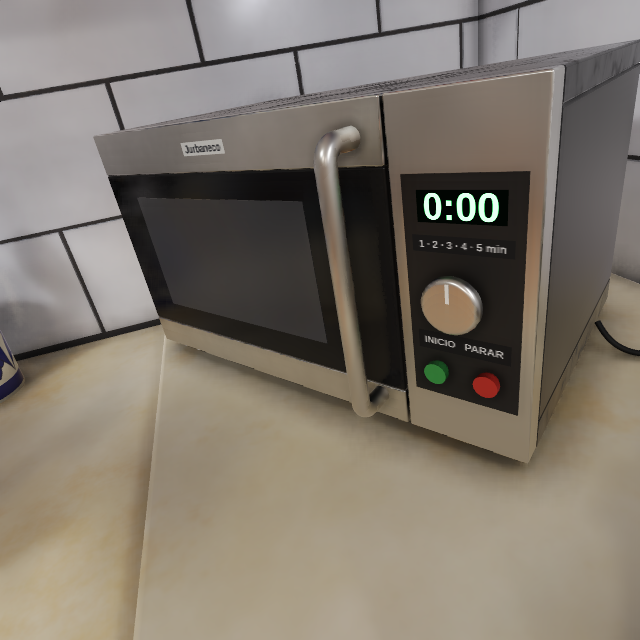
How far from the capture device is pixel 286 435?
446mm

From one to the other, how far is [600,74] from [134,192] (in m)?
0.454

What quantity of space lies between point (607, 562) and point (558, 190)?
237mm

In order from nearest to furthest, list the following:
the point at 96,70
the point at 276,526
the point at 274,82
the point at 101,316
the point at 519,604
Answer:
the point at 519,604 → the point at 276,526 → the point at 96,70 → the point at 274,82 → the point at 101,316

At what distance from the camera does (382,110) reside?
0.296 m

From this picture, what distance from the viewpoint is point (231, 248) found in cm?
45.5

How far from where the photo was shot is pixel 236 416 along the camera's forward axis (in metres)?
0.485

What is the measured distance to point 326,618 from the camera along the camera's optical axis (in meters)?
0.288

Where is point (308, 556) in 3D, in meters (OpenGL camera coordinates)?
(-0.008, -0.170, -0.328)

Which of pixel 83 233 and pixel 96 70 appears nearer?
pixel 96 70

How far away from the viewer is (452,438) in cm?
40.7

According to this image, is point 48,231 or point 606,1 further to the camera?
point 48,231

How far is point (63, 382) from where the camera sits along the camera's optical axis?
2.339 feet

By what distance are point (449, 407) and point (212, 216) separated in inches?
11.22

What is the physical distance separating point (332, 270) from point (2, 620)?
0.395 m

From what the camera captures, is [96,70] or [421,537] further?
[96,70]

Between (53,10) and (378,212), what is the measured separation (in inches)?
24.36

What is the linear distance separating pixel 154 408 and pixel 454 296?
462mm

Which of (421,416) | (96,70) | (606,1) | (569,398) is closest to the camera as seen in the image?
(421,416)

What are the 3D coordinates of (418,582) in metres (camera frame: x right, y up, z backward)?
(0.065, -0.172, -0.299)

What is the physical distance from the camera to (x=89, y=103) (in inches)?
26.99

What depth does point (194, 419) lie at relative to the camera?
49.2 cm

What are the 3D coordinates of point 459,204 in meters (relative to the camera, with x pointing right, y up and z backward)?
(0.088, 0.073, -0.288)
